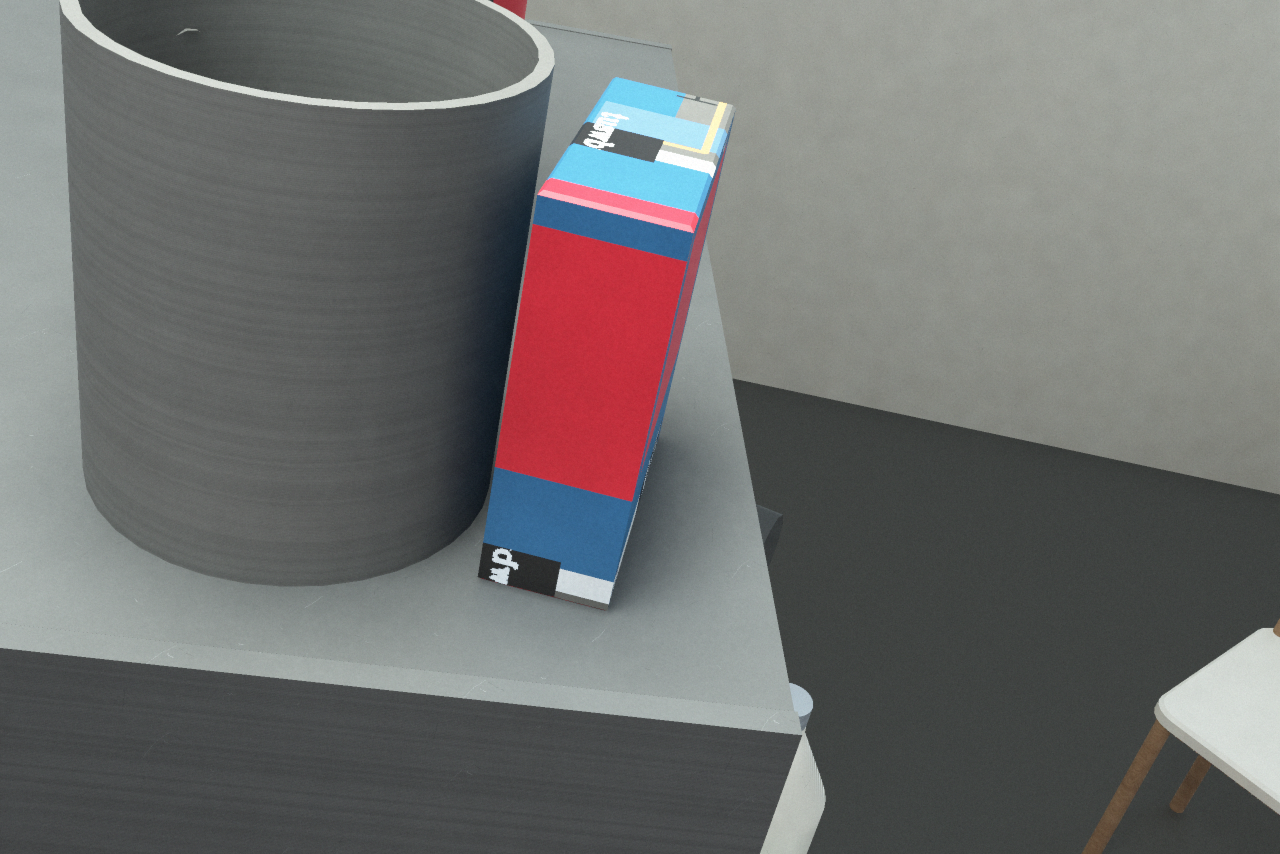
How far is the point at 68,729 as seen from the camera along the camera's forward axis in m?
0.241

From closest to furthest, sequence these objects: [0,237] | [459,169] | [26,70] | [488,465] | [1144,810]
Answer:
[459,169] → [488,465] → [0,237] → [26,70] → [1144,810]

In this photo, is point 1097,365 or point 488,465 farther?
point 1097,365

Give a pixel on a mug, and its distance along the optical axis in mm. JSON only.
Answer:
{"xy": [296, 271], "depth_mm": 220}

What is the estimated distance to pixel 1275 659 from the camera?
7.374ft

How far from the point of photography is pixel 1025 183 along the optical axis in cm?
329.1

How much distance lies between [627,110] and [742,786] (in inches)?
5.41

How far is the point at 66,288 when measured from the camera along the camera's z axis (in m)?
0.334

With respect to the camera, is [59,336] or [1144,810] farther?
[1144,810]

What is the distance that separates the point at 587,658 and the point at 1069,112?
3223mm

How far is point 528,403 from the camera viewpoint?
9.65 inches

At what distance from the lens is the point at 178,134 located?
0.208m

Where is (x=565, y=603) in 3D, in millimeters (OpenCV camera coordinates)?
(-15, 36, 268)

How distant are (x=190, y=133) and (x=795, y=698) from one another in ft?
2.226

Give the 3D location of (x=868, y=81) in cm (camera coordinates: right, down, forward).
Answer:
(56.0, -84.7, 319.4)

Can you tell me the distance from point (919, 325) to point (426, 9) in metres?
3.352

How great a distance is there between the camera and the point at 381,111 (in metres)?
0.208

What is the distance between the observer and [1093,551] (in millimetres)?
3269
